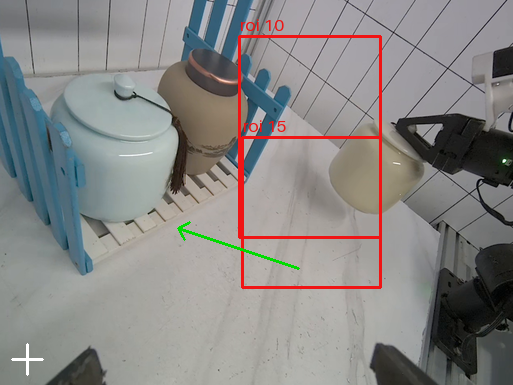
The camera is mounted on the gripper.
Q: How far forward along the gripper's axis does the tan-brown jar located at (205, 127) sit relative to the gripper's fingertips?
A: Approximately 27.7 centimetres
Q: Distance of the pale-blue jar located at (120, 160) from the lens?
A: Approximately 24.6 centimetres
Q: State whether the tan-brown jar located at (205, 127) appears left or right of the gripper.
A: Left
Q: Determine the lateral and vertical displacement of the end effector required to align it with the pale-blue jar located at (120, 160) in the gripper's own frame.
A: Left 10.0 centimetres, up 0.9 centimetres
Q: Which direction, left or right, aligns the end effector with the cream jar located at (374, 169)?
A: Right
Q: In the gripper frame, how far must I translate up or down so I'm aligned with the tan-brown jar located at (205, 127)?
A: Up 1.4 centimetres
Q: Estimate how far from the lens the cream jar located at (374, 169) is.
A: Approximately 41.0 centimetres
